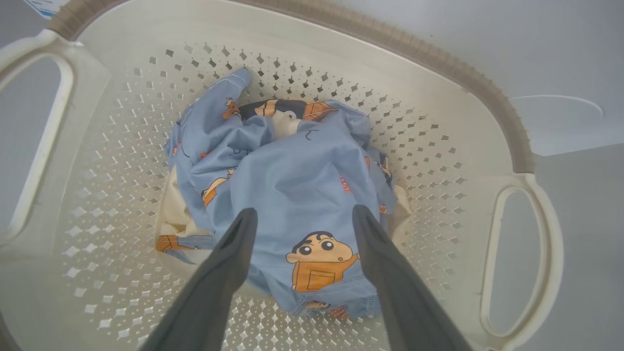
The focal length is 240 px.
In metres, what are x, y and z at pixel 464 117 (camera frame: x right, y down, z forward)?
(0.108, -0.041, 0.168)

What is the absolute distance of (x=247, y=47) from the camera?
15.9cm

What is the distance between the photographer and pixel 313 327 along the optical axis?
20.7 centimetres

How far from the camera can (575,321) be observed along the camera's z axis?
29.6cm

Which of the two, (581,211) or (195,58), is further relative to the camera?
(581,211)

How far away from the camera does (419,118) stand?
0.194m

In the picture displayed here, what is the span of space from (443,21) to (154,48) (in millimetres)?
176

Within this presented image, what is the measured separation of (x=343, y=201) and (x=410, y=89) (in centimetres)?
9.3

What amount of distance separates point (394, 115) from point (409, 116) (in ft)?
0.040

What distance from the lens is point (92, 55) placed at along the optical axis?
0.406 feet

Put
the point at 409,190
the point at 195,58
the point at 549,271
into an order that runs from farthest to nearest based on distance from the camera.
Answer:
the point at 409,190 > the point at 195,58 > the point at 549,271

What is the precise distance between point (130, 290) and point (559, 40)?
12.64 inches

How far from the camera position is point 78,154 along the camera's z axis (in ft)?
0.446

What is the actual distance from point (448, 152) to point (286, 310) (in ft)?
0.583

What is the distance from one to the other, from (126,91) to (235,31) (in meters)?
0.081

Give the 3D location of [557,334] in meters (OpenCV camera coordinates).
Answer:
(0.310, 0.201, 0.290)

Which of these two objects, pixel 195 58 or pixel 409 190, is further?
pixel 409 190

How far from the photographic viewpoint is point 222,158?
6.07 inches

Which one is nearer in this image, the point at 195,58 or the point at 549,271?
the point at 549,271

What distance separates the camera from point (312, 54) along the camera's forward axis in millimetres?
160

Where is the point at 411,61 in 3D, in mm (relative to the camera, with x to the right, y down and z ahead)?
(62, -71, 149)

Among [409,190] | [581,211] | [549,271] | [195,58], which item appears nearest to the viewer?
[549,271]

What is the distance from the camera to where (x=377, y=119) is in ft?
0.702
